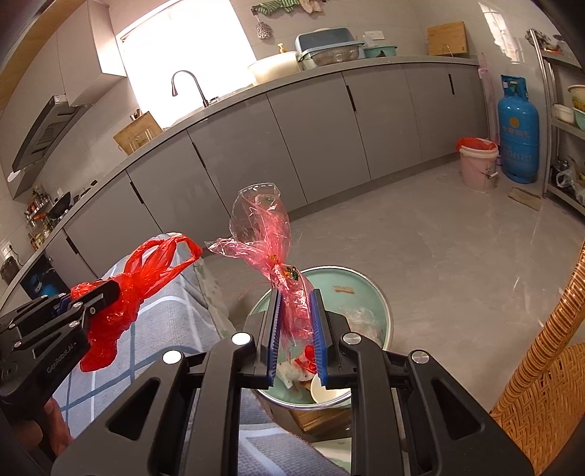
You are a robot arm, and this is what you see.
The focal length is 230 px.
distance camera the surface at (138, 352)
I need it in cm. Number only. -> 20.3
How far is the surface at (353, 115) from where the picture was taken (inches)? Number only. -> 40.4
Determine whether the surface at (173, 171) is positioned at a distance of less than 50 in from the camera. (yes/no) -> Yes
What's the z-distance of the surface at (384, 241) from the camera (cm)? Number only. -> 94.3
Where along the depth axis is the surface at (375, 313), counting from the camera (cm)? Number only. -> 30.8
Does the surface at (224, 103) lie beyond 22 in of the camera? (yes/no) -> Yes
